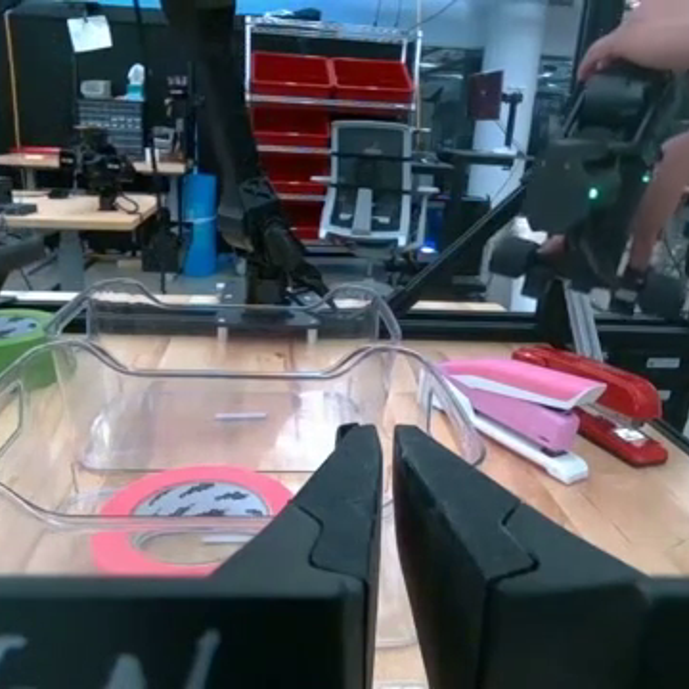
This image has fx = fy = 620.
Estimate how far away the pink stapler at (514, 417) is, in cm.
51.1
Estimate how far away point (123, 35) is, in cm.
347.2
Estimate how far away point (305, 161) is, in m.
3.476
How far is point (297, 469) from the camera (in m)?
0.473
